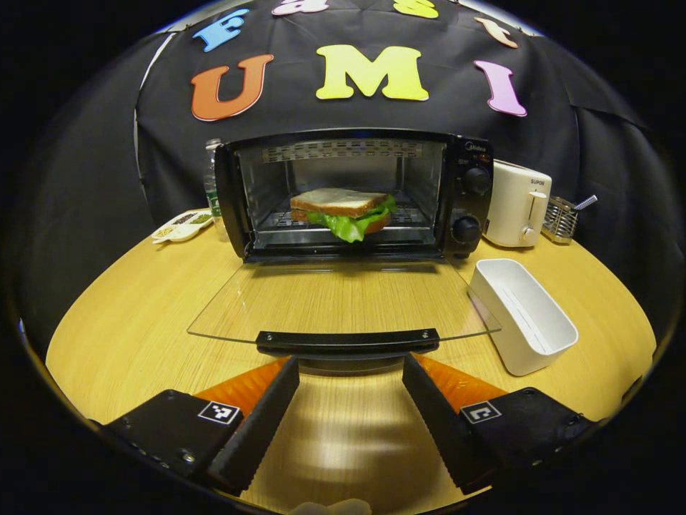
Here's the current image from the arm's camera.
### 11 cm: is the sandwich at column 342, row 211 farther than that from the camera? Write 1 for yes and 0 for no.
1

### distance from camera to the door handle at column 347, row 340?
Around 15 cm.

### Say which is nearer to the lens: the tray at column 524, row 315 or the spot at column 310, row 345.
The spot at column 310, row 345 is nearer the lens.

